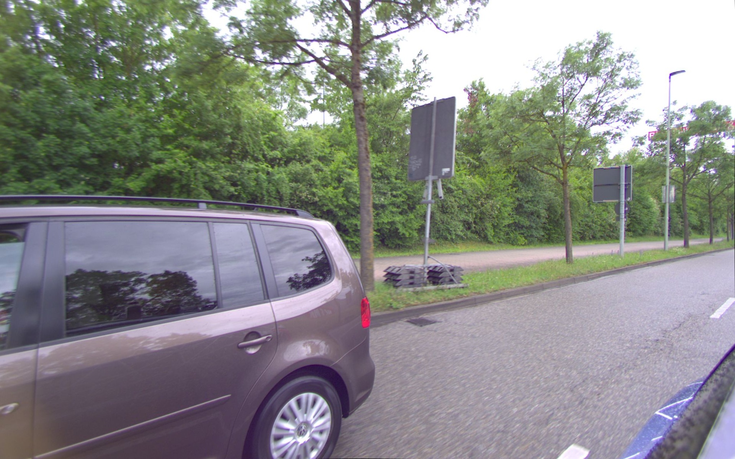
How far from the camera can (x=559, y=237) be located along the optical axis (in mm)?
29277

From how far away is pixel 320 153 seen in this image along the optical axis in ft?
51.1

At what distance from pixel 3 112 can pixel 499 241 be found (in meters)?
23.9

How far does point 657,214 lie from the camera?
42759mm

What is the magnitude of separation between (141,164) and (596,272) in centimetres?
1448

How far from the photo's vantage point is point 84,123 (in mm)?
10661

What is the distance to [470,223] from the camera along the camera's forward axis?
920 inches

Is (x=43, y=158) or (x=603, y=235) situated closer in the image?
(x=43, y=158)

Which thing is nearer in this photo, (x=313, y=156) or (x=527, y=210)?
(x=313, y=156)

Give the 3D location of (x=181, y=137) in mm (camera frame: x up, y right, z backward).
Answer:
(2567, -5551, -11623)

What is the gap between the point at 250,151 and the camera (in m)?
12.8

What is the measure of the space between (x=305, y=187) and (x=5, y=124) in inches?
341

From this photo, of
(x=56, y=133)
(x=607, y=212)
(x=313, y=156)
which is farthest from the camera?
(x=607, y=212)

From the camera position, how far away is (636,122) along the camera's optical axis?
11.8 m

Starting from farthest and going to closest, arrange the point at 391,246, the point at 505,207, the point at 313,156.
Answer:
the point at 505,207 > the point at 391,246 > the point at 313,156

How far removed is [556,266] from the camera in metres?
11.6

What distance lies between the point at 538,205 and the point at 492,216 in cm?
535

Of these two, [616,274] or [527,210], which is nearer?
[616,274]

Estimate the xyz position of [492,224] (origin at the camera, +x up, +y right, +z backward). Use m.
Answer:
(0.03, 7.97, -23.29)

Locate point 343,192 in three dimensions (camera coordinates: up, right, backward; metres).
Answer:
(1.29, -0.79, -15.53)

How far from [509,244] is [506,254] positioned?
26.5 ft

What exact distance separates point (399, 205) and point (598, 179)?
30.0ft

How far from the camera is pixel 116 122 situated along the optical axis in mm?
10382
